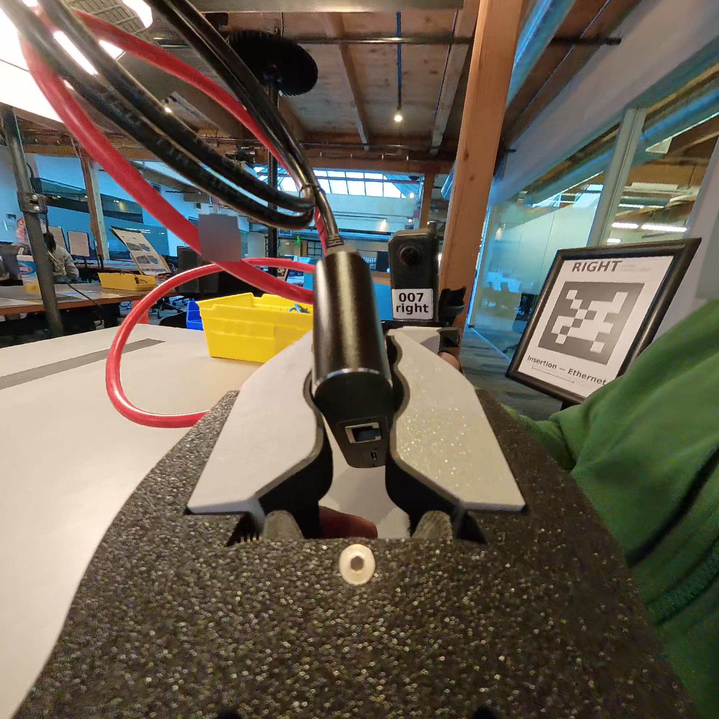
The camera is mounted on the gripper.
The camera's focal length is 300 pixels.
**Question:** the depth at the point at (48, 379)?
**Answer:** About 42.2cm from the camera.

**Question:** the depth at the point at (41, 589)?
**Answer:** About 16.8cm from the camera.

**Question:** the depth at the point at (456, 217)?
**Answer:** About 161.4cm from the camera.

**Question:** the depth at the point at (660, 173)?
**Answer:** About 346.1cm from the camera.

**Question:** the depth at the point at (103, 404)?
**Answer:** About 37.0cm from the camera.

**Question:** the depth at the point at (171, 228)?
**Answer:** About 9.9cm from the camera.

